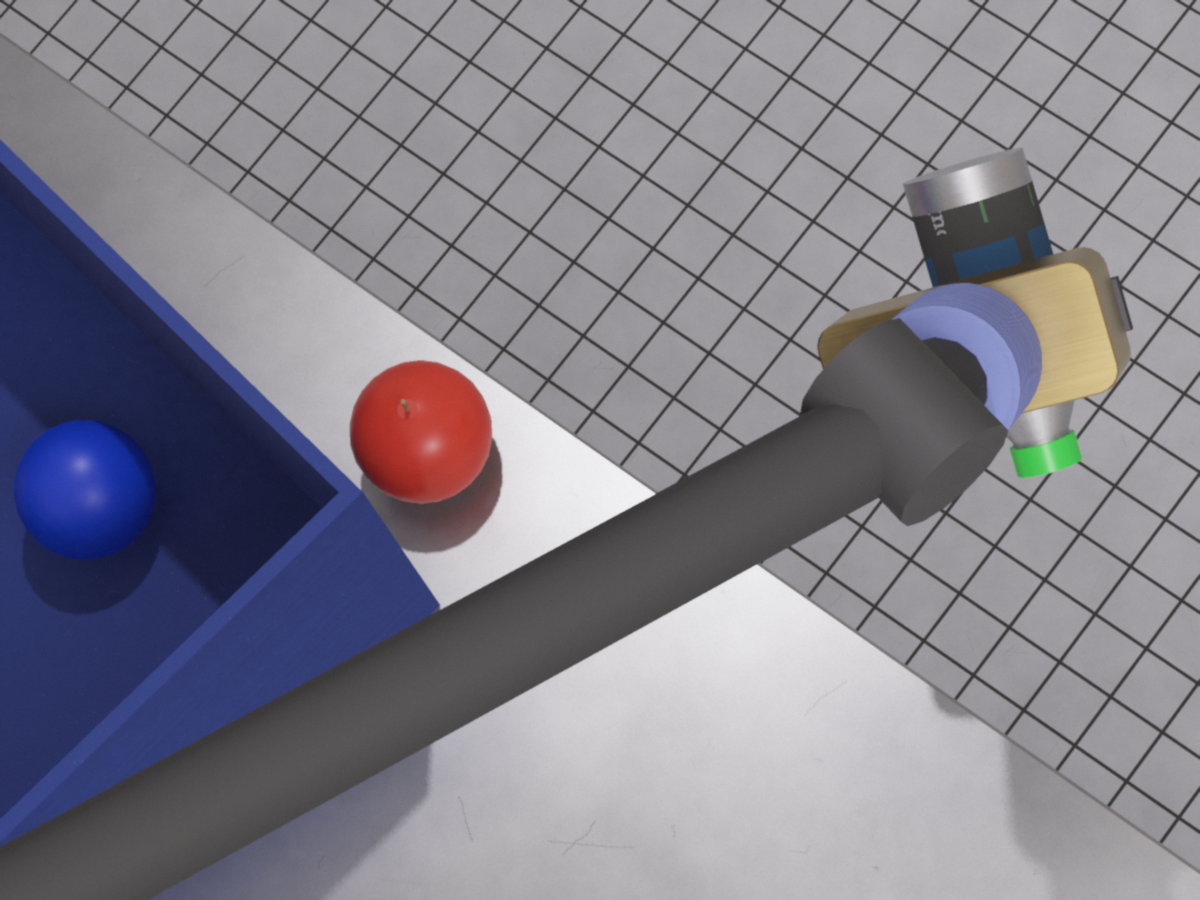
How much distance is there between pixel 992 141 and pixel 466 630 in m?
1.35

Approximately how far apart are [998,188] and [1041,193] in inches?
39.53

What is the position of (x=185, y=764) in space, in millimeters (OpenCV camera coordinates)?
(-142, 108, 1013)

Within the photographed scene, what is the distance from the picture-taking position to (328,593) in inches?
51.07

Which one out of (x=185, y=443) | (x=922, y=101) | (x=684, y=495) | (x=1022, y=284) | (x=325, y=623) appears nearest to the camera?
(x=684, y=495)

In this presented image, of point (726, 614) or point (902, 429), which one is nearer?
point (902, 429)

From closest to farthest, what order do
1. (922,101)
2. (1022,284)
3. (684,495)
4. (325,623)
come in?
1. (684,495)
2. (1022,284)
3. (325,623)
4. (922,101)

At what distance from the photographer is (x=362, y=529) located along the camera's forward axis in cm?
127.6

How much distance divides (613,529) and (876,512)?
117.4cm

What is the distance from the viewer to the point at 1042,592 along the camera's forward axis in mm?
2174

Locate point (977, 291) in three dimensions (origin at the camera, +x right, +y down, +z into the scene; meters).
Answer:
(0.153, -0.064, 1.197)

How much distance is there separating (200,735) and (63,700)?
0.14 meters

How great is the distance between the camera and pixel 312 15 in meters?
2.42

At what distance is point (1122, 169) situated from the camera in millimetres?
2275

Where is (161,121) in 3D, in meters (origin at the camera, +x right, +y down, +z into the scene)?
(-0.357, -0.267, 2.409)

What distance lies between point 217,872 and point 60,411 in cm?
24.9

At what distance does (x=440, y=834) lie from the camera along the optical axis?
137.0 cm

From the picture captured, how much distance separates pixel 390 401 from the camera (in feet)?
4.52

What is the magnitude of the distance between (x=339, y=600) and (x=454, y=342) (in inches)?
39.63

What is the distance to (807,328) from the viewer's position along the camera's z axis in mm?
2269

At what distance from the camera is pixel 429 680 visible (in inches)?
40.43

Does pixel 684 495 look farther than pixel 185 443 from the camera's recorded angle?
No

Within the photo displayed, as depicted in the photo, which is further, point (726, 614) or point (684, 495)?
point (726, 614)
